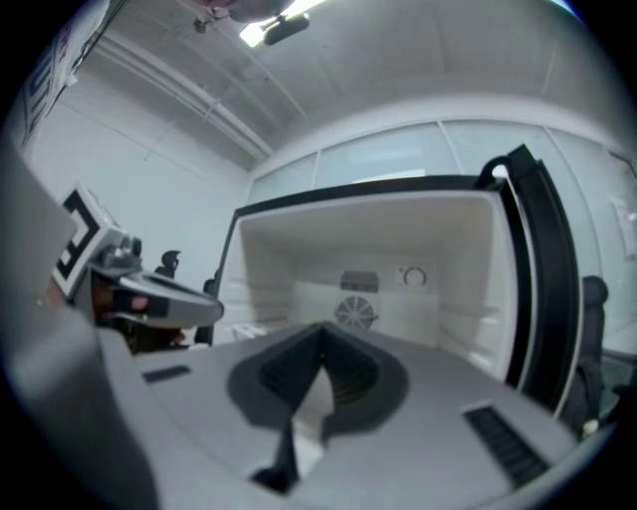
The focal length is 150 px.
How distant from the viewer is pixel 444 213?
0.13 m

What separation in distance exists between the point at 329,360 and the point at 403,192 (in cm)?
16.0

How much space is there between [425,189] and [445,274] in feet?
0.58

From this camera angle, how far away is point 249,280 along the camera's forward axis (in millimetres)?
262

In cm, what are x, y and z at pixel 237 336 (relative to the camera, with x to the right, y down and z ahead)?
(-15.1, 15.4, 23.2)

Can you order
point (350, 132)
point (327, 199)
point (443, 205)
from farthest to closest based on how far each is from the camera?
point (350, 132) > point (327, 199) > point (443, 205)

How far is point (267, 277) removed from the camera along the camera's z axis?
0.30 meters

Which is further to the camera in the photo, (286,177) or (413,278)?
(286,177)

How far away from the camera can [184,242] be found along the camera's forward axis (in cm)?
119.2

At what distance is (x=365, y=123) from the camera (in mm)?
1104

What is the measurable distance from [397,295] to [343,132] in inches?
60.15

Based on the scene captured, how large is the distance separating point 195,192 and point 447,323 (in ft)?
6.80

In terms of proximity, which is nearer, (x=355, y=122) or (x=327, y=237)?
(x=327, y=237)

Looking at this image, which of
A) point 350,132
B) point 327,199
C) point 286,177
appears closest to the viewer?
point 327,199

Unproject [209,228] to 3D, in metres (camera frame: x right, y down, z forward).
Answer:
(-1.223, -0.254, 1.430)

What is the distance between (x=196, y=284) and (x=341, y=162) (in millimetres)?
1779

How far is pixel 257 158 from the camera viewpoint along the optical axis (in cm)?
186.3

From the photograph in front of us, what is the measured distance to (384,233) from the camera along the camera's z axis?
8.15 inches

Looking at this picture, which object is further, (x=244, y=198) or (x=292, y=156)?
(x=244, y=198)

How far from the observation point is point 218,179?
154.2 centimetres

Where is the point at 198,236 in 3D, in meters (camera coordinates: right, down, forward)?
(-1.276, -0.158, 1.319)

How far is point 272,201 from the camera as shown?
21.5 cm

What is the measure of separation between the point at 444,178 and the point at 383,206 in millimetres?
70
